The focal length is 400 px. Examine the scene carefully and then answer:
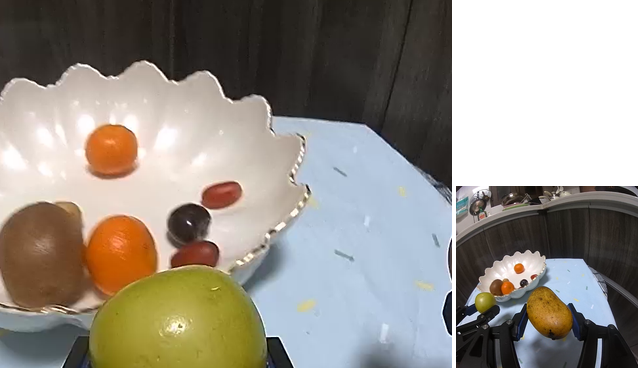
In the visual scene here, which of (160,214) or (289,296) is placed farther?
(160,214)

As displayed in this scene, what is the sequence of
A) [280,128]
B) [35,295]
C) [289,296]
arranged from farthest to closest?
[280,128]
[289,296]
[35,295]

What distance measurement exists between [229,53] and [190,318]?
57.3 cm

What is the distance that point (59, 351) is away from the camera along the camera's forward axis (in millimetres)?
196

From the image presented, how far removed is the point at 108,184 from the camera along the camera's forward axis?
0.316m

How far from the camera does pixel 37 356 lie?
0.190 meters

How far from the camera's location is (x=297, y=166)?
0.265 metres

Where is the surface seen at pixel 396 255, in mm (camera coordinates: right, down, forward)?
(133, 51, 290)

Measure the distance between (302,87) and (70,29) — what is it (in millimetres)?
334

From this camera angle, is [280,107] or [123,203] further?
[280,107]

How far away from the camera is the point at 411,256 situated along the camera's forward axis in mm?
290

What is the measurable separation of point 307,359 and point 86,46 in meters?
0.517

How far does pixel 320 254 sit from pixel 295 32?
349 millimetres

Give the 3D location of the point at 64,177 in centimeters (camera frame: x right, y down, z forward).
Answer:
(-13.5, -0.8, 32.0)

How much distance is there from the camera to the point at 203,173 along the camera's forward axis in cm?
33.5

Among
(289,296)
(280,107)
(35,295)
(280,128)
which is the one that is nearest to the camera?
(35,295)

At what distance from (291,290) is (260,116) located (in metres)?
0.138

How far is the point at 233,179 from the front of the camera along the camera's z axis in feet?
1.038

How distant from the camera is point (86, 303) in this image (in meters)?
0.211

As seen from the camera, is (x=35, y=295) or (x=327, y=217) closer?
(x=35, y=295)

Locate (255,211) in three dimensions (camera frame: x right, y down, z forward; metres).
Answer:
(0.020, 0.018, 0.273)

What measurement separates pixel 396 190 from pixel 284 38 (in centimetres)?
28.1

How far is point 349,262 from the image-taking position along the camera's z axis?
0.280 metres
